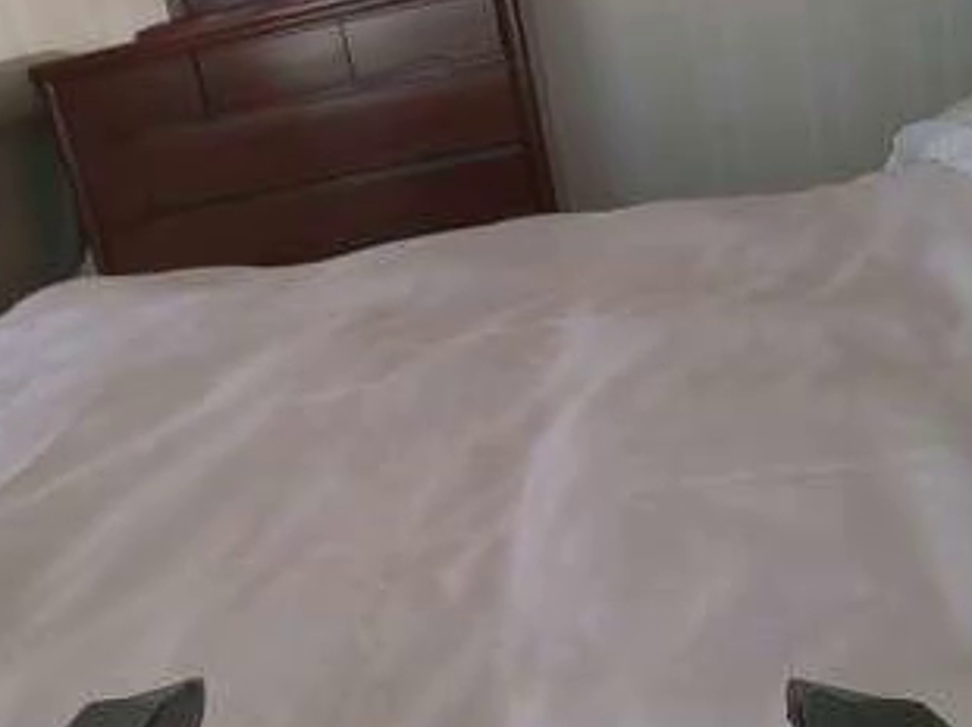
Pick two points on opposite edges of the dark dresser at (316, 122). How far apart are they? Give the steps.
Physical span ~ 110.9 cm
Opposite edges: (74, 172), (531, 78)
Apparent span = sqrt((531 - 74)**2 + (172 - 78)**2) = 467 px
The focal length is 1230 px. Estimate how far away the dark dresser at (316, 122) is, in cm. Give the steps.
Depth = focal length * physical span / apparent span = 1230 * 110.9 / 467 = 292.1 cm
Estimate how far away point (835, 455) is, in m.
0.639
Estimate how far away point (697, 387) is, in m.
0.762
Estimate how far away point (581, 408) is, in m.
0.779
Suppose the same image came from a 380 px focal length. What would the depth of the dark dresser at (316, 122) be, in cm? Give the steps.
Depth = focal length * physical span / apparent span = 380 * 110.9 / 467 = 90.2 cm
